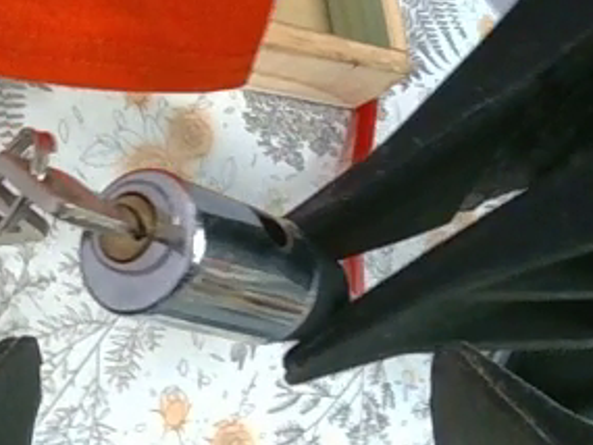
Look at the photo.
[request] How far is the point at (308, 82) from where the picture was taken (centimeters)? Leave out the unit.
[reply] 53.9
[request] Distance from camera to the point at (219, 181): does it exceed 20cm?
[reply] yes
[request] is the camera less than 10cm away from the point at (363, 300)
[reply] no
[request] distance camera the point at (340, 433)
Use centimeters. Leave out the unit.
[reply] 49.6
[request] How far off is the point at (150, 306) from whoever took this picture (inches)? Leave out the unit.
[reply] 5.7
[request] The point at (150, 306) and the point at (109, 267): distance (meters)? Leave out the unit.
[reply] 0.010
